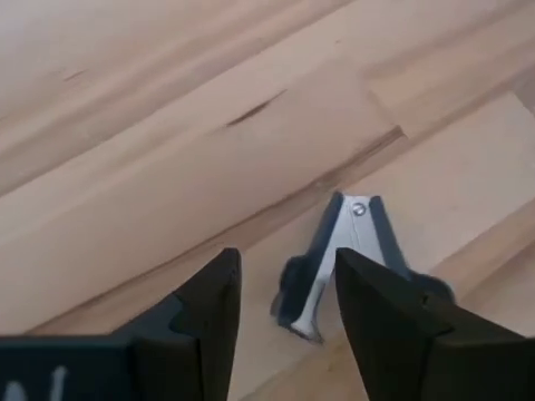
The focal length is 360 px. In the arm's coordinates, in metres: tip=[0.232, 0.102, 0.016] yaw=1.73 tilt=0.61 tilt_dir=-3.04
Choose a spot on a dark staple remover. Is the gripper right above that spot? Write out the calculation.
Dark staple remover: pixel (346, 262)
Where the gripper would land: (285, 271)
Gap right in the picture: about 0.013 m
Gap up in the picture: about 0.000 m
Picture right, in the arm's axes = (cos(yaw), sin(yaw)) = (cos(1.73), sin(1.73)) = (-0.159, 0.987)
Picture up, in the arm's axes = (-sin(yaw), cos(yaw)) = (-0.987, -0.159)
Move = gap right * picture right + gap up * picture up = 0.013 * (-0.159, 0.987) + 0.000 * (-0.987, -0.159) = (-0.002, 0.013) m
Goal = tip + move = (0.232, 0.102) + (-0.002, 0.013) = (0.230, 0.115) m
Distance to move = sqrt((-0.002)^2 + 0.013^2) = 0.013 m
Lined up (within 0.02 m)? 0.013 < 0.02, so yes
